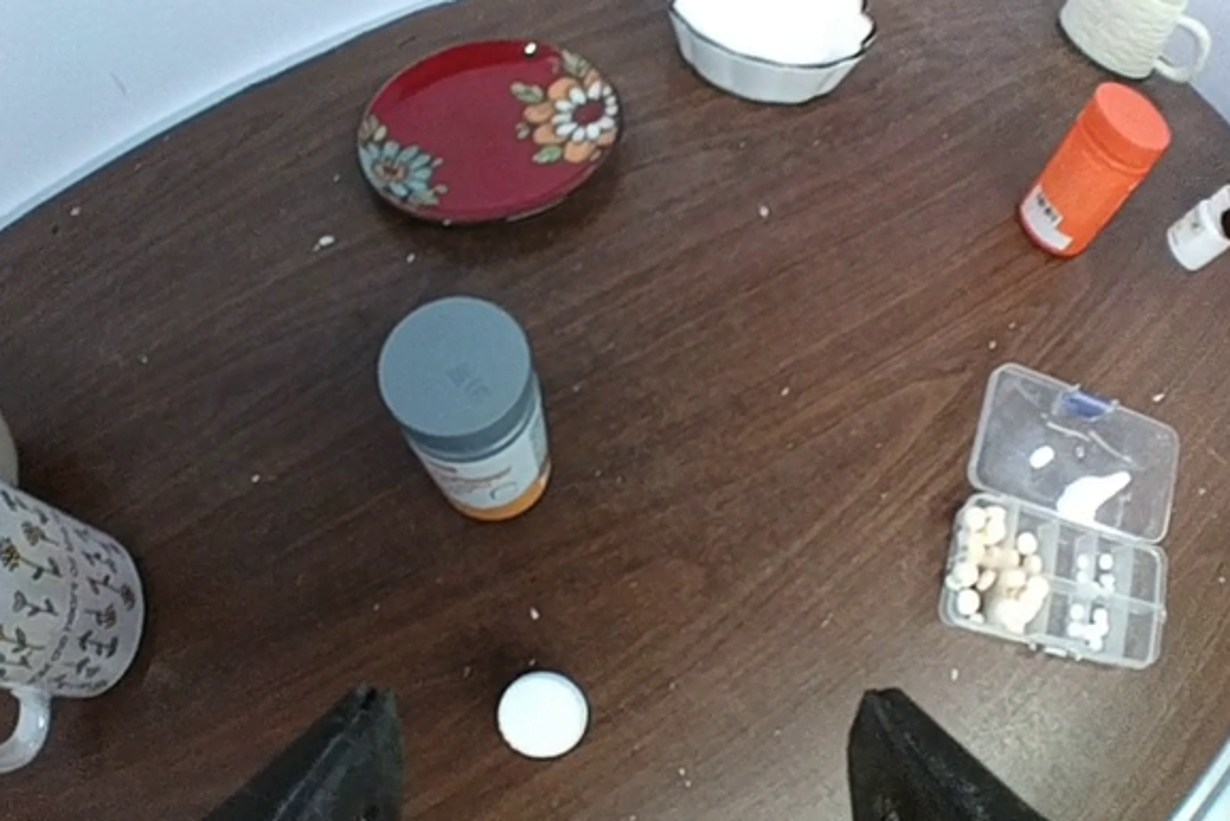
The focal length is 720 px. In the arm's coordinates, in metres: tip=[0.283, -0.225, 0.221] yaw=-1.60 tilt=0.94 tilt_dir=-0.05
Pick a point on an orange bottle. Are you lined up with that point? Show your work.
Orange bottle: pixel (1115, 141)
Going straight down, the gripper lands at: (614, 732)
Offset right in the image ≈ 0.265 m
Offset up in the image ≈ 0.261 m
Image right, in the arm's axes = (cos(yaw), sin(yaw)) = (cos(-1.60), sin(-1.60)) = (-0.029, -1.000)
Image up, in the arm's axes = (-sin(yaw), cos(yaw)) = (1.000, -0.029)
Move = offset right · image right + offset up · image up = 0.265 · (-0.029, -1.000) + 0.261 · (1.000, -0.029) = (0.253, -0.273) m
Goal = tip + move = (0.283, -0.225) + (0.253, -0.273) = (0.536, -0.498) m
Distance to move = √(0.253² + (-0.273)²) = 0.372 m
Lined up (within 0.02 m)? 0.372 ≥ 0.02, so no
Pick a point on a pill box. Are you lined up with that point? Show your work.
Pill box: pixel (1077, 468)
Going straight down, the gripper lands at: (614, 732)
Offset right in the image ≈ 0.249 m
Offset up in the image ≈ 0.116 m
Image right, in the arm's axes = (cos(yaw), sin(yaw)) = (cos(-1.60), sin(-1.60)) = (-0.029, -1.000)
Image up, in the arm's axes = (-sin(yaw), cos(yaw)) = (1.000, -0.029)
Move = offset right · image right + offset up · image up = 0.249 · (-0.029, -1.000) + 0.116 · (1.000, -0.029) = (0.109, -0.252) m
Goal = tip + move = (0.283, -0.225) + (0.109, -0.252) = (0.392, -0.477) m
Distance to move = √(0.109² + (-0.252)²) = 0.275 m
Lined up (within 0.02 m)? 0.275 ≥ 0.02, so no
